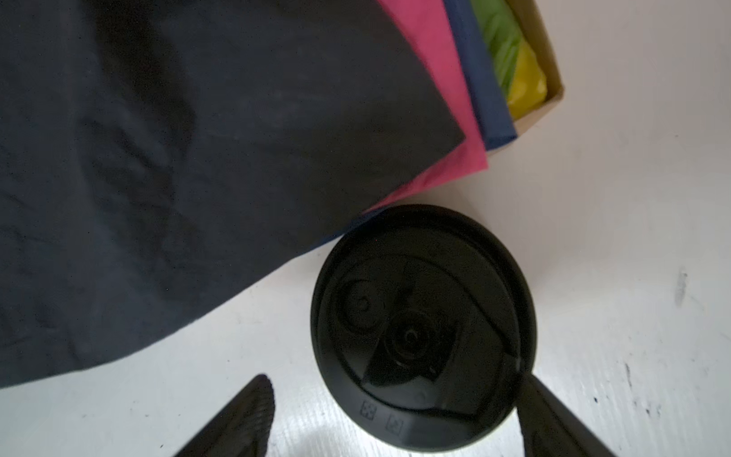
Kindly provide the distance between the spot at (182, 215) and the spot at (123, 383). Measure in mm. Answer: The distance is about 145 mm.
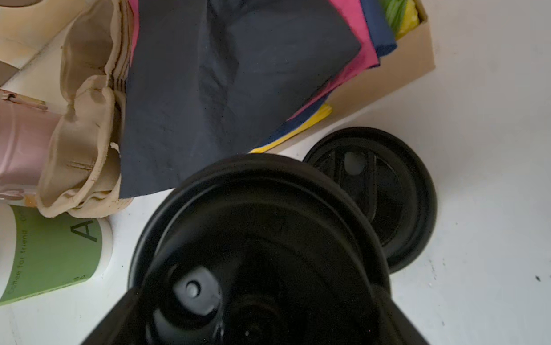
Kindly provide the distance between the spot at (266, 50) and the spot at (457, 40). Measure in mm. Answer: The distance is about 120 mm.
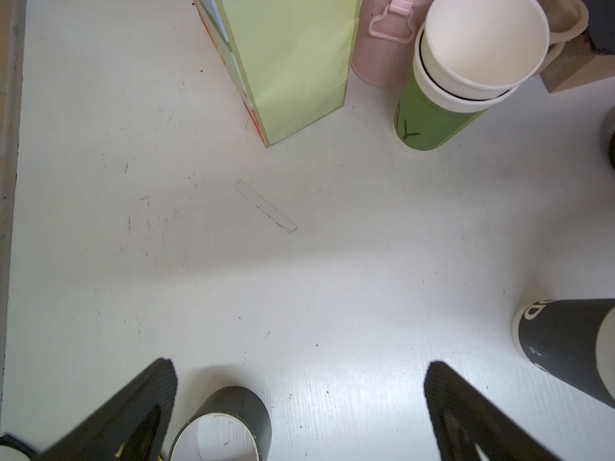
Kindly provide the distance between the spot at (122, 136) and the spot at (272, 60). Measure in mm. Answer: The distance is about 243 mm.
